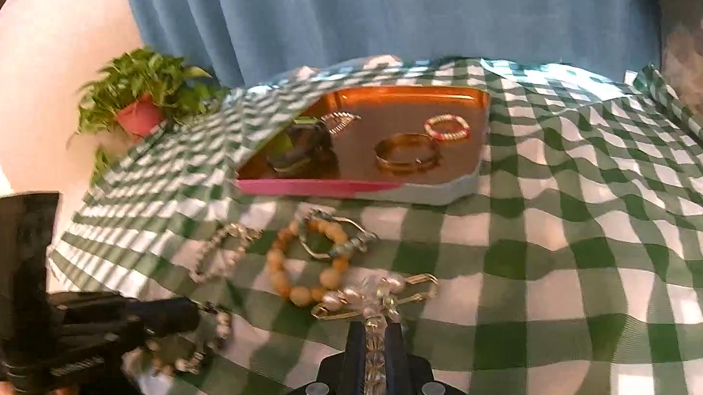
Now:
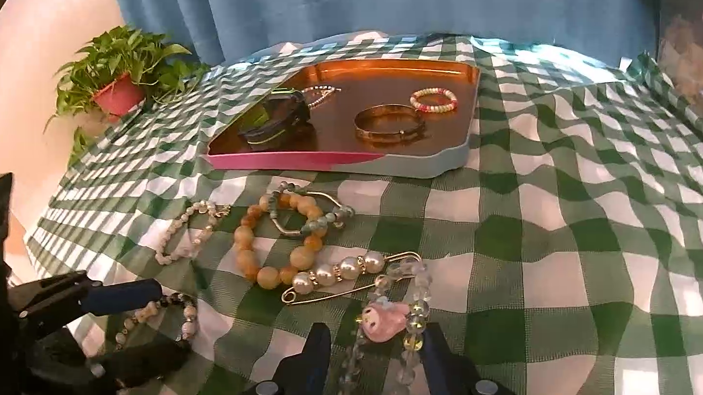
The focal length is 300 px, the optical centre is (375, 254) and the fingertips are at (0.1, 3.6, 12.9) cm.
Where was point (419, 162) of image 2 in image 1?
[435, 190]
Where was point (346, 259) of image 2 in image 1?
[371, 279]
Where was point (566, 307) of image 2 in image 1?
[564, 319]
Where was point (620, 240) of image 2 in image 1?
[616, 257]
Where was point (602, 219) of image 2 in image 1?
[600, 238]
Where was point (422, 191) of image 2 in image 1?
[437, 217]
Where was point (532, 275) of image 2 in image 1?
[535, 292]
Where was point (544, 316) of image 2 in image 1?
[544, 327]
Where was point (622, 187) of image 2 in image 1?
[622, 206]
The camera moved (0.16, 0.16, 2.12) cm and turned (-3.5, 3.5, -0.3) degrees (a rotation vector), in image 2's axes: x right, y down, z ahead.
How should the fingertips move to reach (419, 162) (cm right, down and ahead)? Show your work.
Same point in image 1: (435, 190)
Lens distortion: too large to triangulate
Estimated depth: about 18.3 cm
Right of the camera: about 2.8 cm
Down from the camera: about -5.9 cm
Offset = (right, down, depth) - fingertips = (2.8, -5.9, 18.3) - (0.1, 3.6, 12.9) = (2.7, -9.5, 5.4) cm
Would closing now pinch that exact spot? no
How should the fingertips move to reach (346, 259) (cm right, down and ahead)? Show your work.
Same point in image 1: (371, 279)
Lens distortion: small
Without the rotation = (371, 279) rotated by (3.5, -3.5, 0.3) degrees = (353, 261)
Disparity in x = 353 - 346 = 7 px, too small to triangulate
Estimated depth: about 15.1 cm
Right of the camera = (x - centre x) * depth / focal length = (346 - 375) * 15.1 / 300 = -1.5 cm
Down from the camera = (y - centre y) * depth / focal length = (259 - 254) * 15.1 / 300 = 0.3 cm
Offset = (right, down, depth) - fingertips = (-1.5, 0.3, 15.1) - (0.1, 3.6, 12.9) = (-1.6, -3.3, 2.2) cm
Would closing now pinch that exact spot? no
